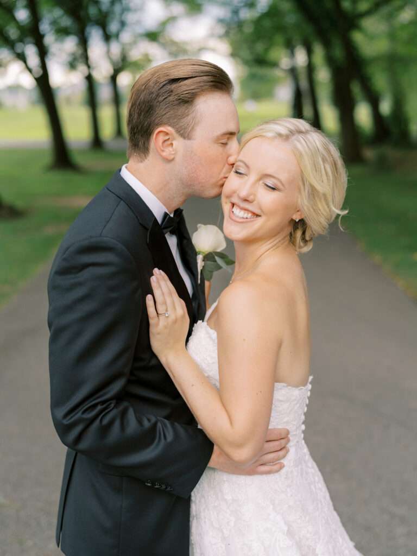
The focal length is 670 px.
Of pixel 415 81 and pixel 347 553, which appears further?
pixel 415 81

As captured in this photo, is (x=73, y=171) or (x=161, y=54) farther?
(x=161, y=54)

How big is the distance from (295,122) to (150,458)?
133 centimetres

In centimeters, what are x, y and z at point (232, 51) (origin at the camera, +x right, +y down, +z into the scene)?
(145, -1394, 4144)

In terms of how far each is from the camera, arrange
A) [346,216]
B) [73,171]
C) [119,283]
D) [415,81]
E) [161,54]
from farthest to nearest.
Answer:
1. [161,54]
2. [415,81]
3. [73,171]
4. [346,216]
5. [119,283]

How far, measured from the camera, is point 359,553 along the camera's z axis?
3059 mm

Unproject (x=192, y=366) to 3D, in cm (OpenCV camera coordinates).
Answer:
(-6, 31, 236)

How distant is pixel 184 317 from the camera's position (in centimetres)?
235

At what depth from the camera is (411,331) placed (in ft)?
25.9

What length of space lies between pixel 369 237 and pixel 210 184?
11469mm

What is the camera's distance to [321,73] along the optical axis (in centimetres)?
5272

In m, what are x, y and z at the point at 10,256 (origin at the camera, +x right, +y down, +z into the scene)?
(-3.56, -0.40, 12.11)

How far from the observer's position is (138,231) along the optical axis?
228cm

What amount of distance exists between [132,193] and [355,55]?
27805 millimetres

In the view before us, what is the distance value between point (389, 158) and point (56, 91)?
24553 mm

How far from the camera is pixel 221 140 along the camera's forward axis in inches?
99.8

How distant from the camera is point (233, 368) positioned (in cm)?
227

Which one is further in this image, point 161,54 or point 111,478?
point 161,54

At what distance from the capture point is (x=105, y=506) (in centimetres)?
241

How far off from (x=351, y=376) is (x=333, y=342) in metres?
0.91

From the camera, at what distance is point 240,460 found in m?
2.31

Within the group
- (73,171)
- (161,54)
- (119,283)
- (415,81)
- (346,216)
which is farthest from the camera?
(161,54)

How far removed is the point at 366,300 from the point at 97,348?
24.3 ft
